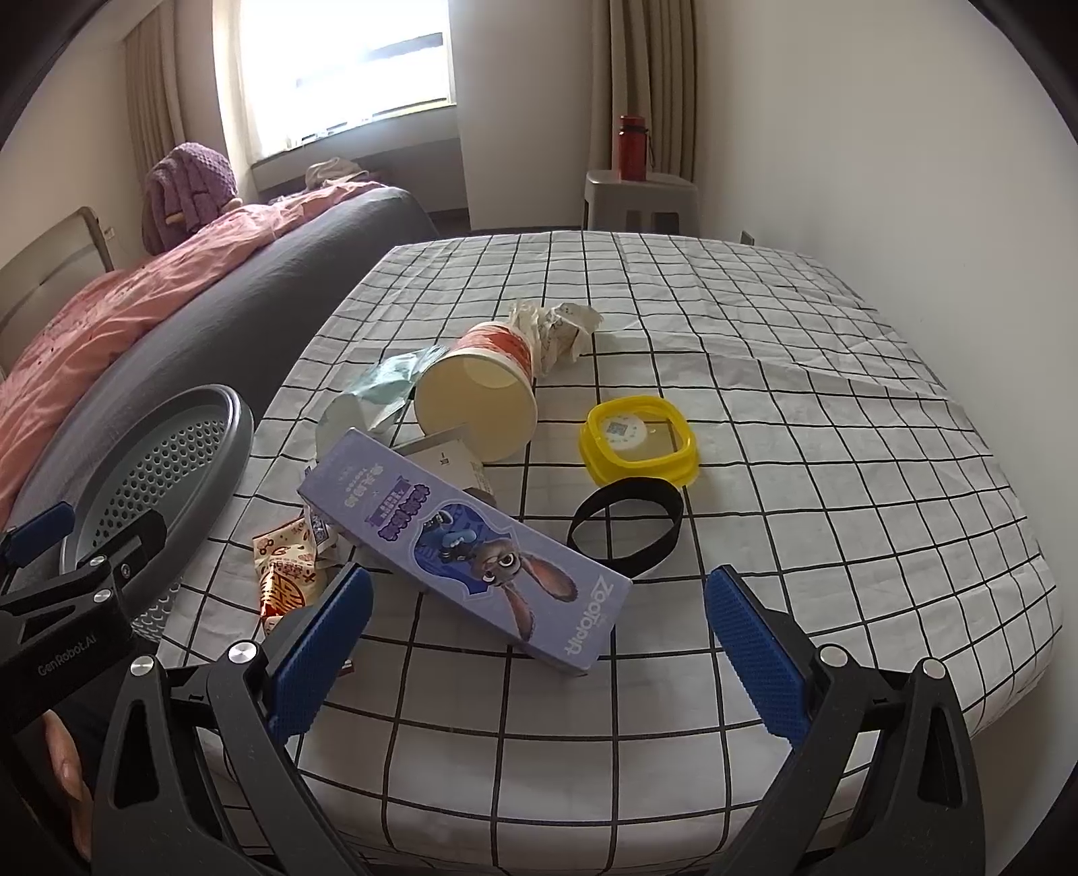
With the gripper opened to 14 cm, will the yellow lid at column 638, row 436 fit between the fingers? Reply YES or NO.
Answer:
YES.
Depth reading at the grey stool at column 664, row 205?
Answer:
About 85.2 cm.
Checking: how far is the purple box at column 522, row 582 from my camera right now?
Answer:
About 15.5 cm.
